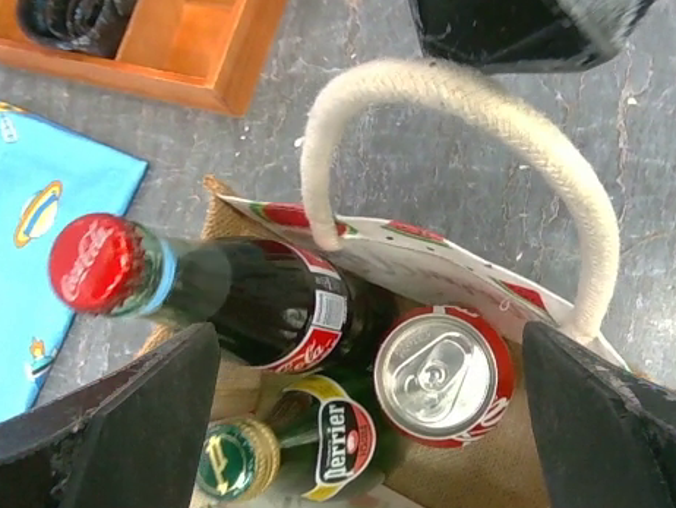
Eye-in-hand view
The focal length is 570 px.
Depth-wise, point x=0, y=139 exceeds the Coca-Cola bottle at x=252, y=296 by 29.4 cm.
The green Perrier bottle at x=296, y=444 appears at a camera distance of 22.4 cm.
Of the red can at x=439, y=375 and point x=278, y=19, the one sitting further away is point x=278, y=19.
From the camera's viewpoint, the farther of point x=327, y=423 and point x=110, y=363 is point x=110, y=363.
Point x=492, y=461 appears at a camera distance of 33.0 cm.
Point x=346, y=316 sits 26.5 cm from the camera.
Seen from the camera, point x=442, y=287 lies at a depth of 27.6 cm.
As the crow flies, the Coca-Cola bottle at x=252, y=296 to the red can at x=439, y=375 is 9.1 cm.
